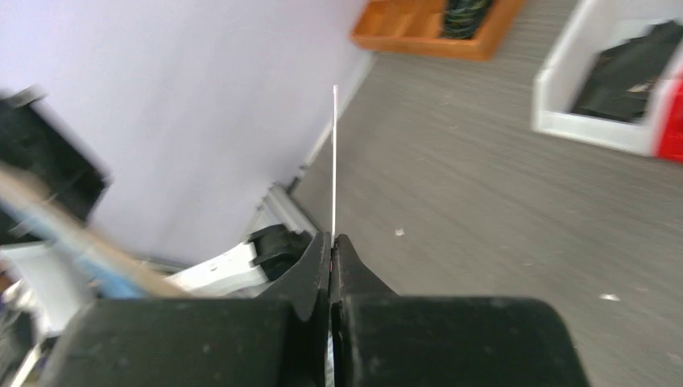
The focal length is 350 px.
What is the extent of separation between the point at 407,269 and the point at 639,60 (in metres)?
0.37

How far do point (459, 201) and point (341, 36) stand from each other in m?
0.50

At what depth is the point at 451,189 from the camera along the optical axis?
508 millimetres

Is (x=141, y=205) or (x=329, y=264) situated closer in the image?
(x=329, y=264)

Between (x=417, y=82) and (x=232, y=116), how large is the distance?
39.7cm

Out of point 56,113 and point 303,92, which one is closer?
point 56,113

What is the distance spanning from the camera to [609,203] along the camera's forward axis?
367mm

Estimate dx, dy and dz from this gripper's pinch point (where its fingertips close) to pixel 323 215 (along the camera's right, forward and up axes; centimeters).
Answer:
(-2.5, 54.7, -1.7)

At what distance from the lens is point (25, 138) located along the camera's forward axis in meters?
0.26

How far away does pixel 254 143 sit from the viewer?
0.81m

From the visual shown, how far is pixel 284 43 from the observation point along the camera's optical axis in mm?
736

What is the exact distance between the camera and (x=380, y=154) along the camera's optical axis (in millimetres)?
633

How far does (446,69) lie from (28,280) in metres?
0.66

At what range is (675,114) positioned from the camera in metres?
0.30

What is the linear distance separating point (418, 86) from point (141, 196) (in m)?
0.61

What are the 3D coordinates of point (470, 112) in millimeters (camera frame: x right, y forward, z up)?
(201, 524, 129)

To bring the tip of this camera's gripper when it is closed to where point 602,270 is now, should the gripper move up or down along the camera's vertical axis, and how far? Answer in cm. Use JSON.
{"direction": "down", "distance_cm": 5.6}

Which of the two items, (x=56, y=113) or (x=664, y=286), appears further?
(x=56, y=113)

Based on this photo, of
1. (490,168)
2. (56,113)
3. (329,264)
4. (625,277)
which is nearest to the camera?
(329,264)

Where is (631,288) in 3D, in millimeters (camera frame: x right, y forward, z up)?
(285, 333, -87)

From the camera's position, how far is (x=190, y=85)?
0.69m

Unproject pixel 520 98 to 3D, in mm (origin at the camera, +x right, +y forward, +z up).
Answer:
(251, 474, 136)

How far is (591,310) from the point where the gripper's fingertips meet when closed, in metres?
0.34

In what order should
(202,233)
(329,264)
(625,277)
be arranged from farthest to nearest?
(202,233)
(625,277)
(329,264)

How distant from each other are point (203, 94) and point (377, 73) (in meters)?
0.36

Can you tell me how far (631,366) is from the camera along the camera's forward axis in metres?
0.32

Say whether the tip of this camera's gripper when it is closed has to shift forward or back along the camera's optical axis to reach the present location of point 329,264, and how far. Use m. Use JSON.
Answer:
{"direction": "back", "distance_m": 0.043}
